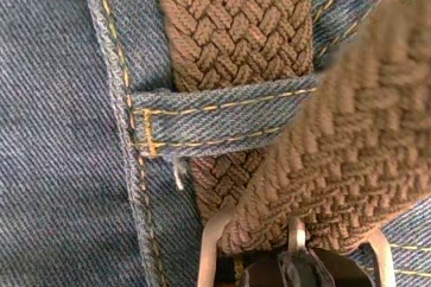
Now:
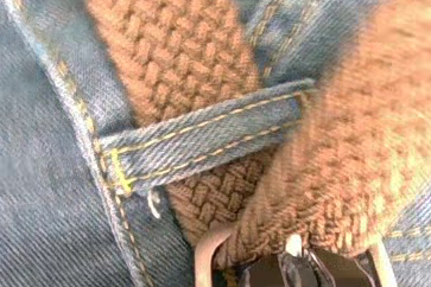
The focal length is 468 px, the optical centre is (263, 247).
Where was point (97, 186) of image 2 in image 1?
[121, 140]
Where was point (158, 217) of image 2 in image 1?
[181, 188]
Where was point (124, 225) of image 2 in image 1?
[141, 186]
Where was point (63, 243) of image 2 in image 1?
[73, 189]
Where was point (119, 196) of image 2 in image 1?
[143, 157]
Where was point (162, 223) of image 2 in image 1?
[181, 192]
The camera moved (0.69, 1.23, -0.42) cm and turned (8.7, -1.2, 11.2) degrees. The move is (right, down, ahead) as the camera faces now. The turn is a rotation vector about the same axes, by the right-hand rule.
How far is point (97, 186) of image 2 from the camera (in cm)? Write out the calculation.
Match in image 1: (121, 140)
Lens distortion: small
With the camera's turn undone = (121, 140) rotated by (-8.7, 1.2, -11.2) degrees = (123, 241)
Shift in y = 241 - 186 = 55 px
Pixels from centre = 241 - 247 = -6 px
Depth = (focal length × move down - pixels from centre × move ahead) / shift = (468 × 1.23 - (-6) × (-0.42)) / 55 = (575.64 - 2.52) / 55 = 573.12 / 55 = 10.4 cm
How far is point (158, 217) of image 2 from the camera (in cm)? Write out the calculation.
Match in image 1: (181, 188)
Lens distortion: small
With the camera's turn undone = (181, 188) rotated by (-8.7, 1.2, -11.2) degrees = (189, 275)
Shift in y = 275 - 217 = 58 px
Pixels from centre = 275 - 247 = 28 px
Depth = (focal length × move down - pixels from centre × move ahead) / shift = (468 × 1.23 - 28 × (-0.42)) / 58 = (575.64 - (-11.76)) / 58 = 587.4 / 58 = 10.1 cm
